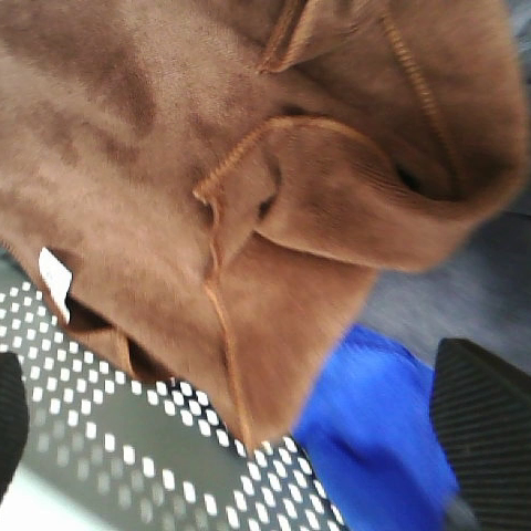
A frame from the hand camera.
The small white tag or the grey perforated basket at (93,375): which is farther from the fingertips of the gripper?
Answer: small white tag
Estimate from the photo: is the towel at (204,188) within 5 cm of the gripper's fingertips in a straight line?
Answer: No
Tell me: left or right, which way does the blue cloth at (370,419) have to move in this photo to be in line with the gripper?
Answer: left
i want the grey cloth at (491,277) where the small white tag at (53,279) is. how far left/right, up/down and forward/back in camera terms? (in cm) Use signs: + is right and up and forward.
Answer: (-20.2, -0.6, 7.6)
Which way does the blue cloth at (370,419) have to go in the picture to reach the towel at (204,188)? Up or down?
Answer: up
